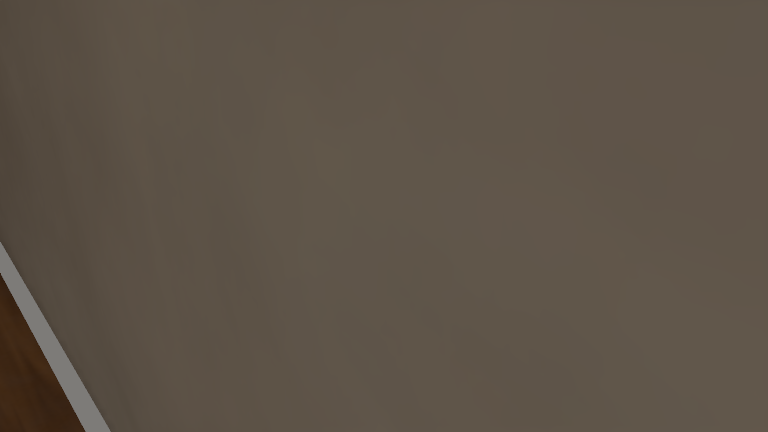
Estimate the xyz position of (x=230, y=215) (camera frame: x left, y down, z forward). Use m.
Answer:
(0.105, 0.000, 0.448)

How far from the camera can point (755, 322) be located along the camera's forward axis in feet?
0.604

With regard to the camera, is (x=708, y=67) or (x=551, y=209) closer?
(x=708, y=67)

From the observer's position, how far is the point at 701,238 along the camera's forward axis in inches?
7.49

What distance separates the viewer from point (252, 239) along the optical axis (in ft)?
1.411

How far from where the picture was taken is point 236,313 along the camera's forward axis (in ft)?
1.587

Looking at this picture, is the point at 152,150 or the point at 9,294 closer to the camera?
the point at 152,150

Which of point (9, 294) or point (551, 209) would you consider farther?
point (9, 294)

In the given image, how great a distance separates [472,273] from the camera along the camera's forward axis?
0.271 meters

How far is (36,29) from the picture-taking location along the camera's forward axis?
742mm

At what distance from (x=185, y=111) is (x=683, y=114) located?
362mm

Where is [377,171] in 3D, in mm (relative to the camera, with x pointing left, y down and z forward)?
(3, -21, 305)

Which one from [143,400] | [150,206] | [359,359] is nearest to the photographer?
[359,359]

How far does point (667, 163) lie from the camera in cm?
19.3

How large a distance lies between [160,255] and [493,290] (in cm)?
40.9

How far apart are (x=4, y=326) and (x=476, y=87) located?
48.72 inches

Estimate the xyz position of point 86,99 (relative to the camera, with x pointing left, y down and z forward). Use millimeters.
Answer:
(297, -116, 654)

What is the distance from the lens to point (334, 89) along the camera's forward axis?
12.43 inches

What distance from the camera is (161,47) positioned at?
0.470 meters

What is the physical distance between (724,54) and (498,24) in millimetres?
79

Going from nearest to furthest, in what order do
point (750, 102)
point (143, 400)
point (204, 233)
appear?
point (750, 102), point (204, 233), point (143, 400)

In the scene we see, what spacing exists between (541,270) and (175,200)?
14.34 inches

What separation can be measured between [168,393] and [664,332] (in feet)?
1.938
